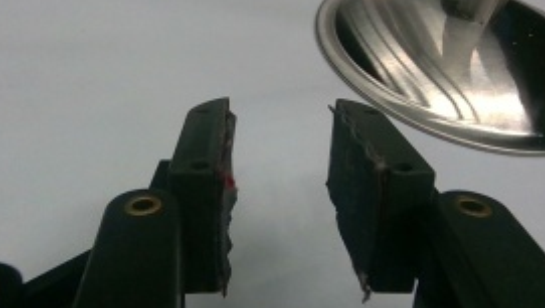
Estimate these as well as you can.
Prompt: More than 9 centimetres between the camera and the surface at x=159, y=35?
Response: yes

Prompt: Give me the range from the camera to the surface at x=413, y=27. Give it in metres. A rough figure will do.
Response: 0.22

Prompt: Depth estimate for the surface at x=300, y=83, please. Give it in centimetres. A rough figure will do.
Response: 19

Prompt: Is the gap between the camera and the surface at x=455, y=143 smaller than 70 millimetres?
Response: no

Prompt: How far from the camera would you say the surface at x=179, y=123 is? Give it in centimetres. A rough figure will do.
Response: 17

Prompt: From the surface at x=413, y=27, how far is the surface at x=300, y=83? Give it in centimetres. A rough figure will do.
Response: 7

